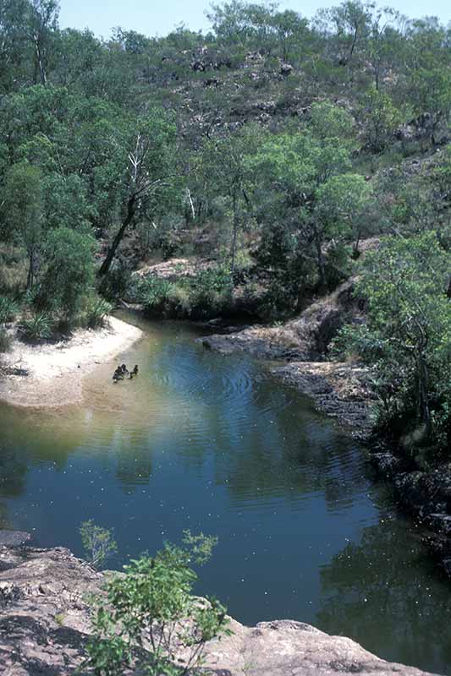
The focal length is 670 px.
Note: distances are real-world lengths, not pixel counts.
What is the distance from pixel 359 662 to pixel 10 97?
4227 centimetres

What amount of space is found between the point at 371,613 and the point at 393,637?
2.39 feet

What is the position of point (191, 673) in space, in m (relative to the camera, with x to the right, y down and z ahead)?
(-0.36, 3.62, 7.23)

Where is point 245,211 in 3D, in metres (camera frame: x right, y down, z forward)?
(1.23, -7.66, 40.59)

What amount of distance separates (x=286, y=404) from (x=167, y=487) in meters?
8.35

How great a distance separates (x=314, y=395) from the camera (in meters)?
25.0

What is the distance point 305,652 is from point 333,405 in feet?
47.2

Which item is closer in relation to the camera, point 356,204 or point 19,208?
point 19,208

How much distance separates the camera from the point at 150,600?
6.54 meters

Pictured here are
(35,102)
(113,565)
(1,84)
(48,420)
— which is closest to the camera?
(113,565)

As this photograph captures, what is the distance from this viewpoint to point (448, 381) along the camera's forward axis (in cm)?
1759

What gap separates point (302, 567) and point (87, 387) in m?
12.2

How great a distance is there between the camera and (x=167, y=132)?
38281 millimetres

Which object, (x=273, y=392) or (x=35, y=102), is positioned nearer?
(x=273, y=392)

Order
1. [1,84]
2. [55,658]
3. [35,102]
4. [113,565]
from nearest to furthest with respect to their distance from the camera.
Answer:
[55,658], [113,565], [35,102], [1,84]

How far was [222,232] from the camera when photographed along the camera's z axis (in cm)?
4259

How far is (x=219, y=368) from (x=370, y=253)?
11129mm

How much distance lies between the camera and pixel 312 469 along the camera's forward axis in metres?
18.4

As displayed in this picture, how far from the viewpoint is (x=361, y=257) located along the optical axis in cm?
3566

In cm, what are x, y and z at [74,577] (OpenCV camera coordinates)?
(-251, 400, 1120)

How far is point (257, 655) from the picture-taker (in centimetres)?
966

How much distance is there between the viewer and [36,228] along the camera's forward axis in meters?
26.7

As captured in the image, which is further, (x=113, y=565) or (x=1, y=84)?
(x=1, y=84)
